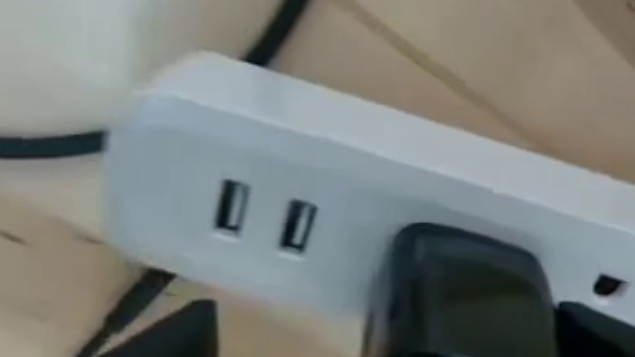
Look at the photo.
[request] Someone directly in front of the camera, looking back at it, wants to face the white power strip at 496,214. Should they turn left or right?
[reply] Left.
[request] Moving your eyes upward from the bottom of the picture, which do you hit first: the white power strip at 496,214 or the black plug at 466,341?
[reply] The black plug.
